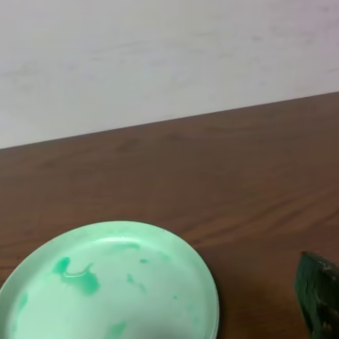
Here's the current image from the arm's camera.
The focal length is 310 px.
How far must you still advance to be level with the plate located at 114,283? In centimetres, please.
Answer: 15.0
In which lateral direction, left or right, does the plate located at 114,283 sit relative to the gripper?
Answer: left
